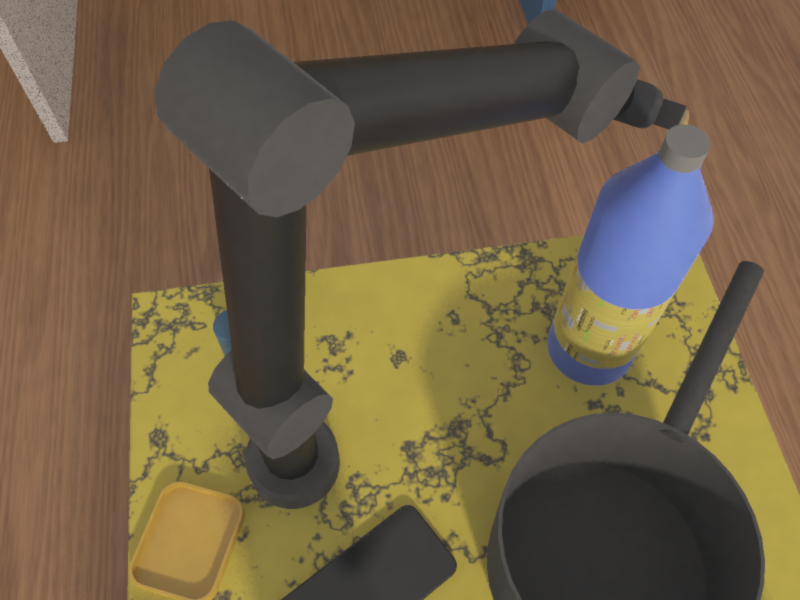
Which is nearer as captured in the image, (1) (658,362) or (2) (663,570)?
(2) (663,570)

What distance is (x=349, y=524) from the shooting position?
28.04 inches

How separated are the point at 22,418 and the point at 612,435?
125.0 cm

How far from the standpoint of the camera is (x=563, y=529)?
2.319 feet

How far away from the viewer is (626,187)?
57.8 cm

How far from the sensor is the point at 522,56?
0.48 m

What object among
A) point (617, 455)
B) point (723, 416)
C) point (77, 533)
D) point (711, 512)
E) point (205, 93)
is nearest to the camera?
point (205, 93)

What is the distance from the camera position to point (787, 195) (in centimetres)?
180.1

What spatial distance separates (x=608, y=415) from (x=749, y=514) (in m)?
0.13

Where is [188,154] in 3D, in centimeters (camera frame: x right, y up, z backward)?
(-49.9, 34.4, -185.4)

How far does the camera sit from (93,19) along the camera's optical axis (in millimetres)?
2084

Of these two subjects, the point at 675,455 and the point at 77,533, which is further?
the point at 77,533

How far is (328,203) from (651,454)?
1.22 metres

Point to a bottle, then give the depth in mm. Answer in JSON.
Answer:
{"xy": [632, 259], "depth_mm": 591}

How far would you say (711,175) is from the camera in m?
1.83

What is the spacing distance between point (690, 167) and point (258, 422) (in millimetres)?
349

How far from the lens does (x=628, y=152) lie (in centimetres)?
186.3

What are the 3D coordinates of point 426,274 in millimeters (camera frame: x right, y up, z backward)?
(29, 27, -846)
